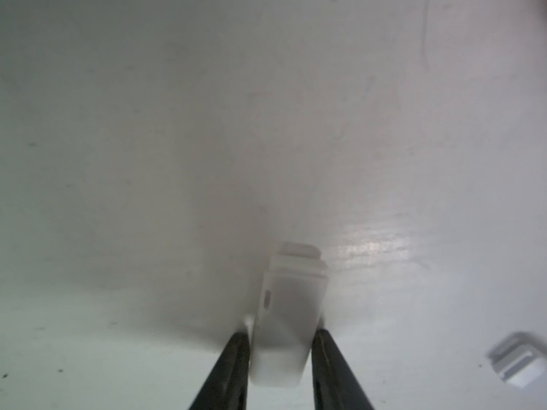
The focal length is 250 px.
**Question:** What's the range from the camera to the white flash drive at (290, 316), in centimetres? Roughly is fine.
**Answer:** 8 cm

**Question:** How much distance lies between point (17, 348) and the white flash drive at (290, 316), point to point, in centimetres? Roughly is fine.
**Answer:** 10 cm

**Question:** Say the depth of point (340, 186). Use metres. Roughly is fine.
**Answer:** 0.06 m

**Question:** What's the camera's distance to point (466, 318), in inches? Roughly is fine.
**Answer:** 3 in

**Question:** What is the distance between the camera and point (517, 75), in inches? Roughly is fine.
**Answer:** 2 in

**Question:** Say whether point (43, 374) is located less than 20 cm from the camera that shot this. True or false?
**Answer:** true

